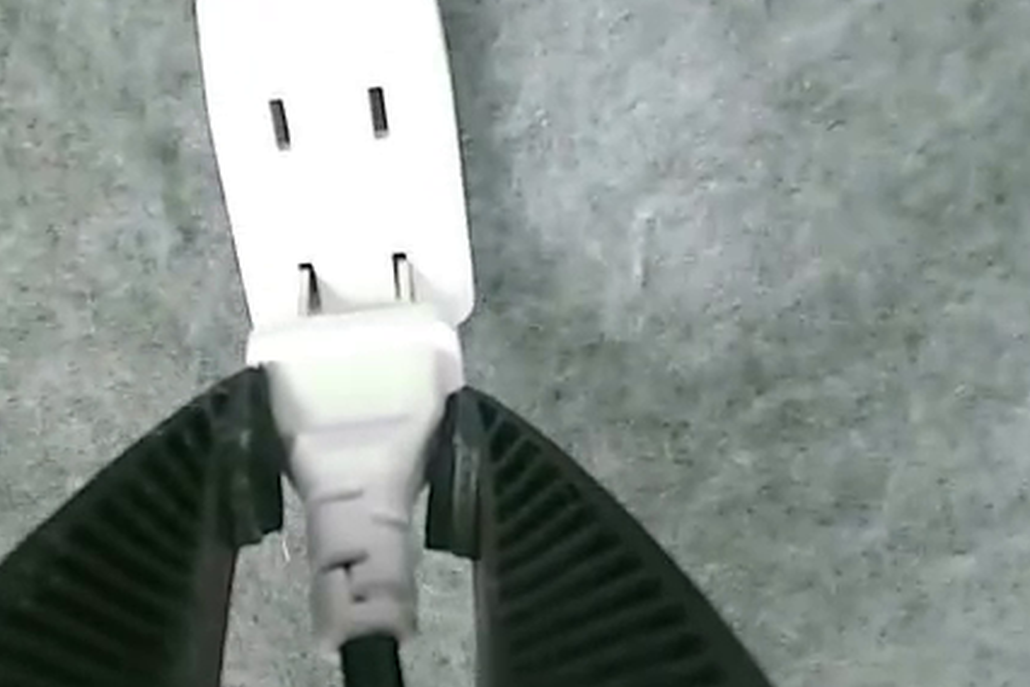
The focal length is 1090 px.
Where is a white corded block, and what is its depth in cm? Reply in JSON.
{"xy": [322, 25], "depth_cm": 13.0}
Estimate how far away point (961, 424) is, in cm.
17.2
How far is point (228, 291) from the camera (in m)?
0.164
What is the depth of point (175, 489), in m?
0.106
